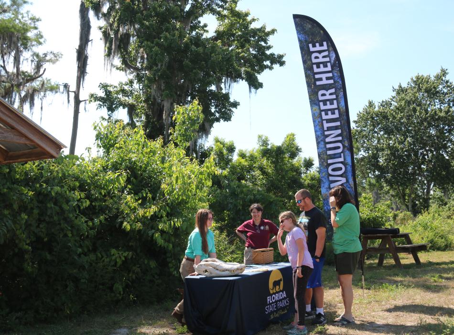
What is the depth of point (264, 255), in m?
6.699
